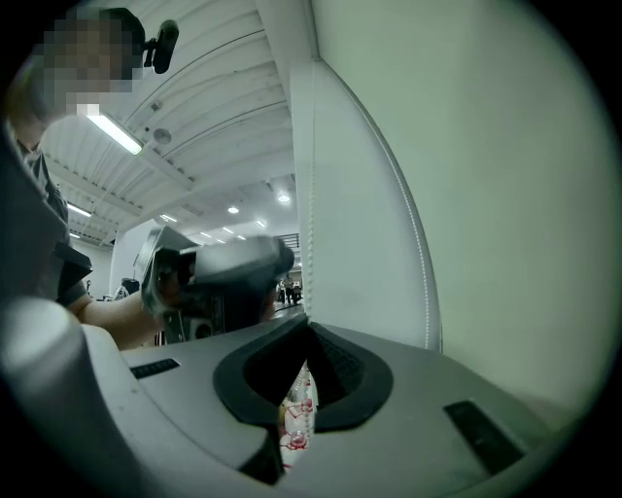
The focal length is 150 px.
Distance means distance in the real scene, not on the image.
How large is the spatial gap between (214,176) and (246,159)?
55.4 centimetres

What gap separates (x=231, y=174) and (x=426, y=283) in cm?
221.8

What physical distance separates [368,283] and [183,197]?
9.131 feet

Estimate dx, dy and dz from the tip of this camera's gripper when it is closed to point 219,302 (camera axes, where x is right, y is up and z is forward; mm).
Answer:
(-84, -2, 27)

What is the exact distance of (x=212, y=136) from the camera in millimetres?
1229

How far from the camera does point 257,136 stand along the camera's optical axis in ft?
4.471

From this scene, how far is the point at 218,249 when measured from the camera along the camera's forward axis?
0.105 m

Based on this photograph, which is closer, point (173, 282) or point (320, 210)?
point (173, 282)

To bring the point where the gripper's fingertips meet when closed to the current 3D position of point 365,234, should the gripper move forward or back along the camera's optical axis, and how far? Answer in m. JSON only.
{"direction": "forward", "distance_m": 0.151}

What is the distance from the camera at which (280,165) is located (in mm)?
1663

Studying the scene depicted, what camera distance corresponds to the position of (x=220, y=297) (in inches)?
5.26

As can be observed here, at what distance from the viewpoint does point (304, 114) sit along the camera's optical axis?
1.231 ft

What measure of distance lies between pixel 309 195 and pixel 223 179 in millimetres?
2043

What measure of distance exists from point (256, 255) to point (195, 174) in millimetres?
2506

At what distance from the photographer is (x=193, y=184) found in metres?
1.789

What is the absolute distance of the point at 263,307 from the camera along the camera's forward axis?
14.8 centimetres

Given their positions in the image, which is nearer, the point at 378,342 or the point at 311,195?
the point at 378,342

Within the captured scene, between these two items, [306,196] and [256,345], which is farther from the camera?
[306,196]

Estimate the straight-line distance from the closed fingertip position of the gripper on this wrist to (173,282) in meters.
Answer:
0.125

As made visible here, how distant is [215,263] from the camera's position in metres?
0.103

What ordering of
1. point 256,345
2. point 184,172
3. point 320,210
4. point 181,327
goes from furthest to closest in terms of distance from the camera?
point 184,172, point 320,210, point 181,327, point 256,345

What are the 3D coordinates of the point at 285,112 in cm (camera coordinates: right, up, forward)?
(-22.0, 134.2, 112.8)

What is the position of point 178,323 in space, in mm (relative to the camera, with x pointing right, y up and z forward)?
(-120, -69, 101)

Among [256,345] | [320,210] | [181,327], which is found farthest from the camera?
[320,210]

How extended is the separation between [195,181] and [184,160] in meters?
0.407

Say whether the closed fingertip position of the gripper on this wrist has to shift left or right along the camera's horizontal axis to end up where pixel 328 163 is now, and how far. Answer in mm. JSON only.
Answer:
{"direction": "right", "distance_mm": 53}

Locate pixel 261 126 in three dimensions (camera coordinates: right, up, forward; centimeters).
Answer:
(-48.4, 129.1, 125.5)
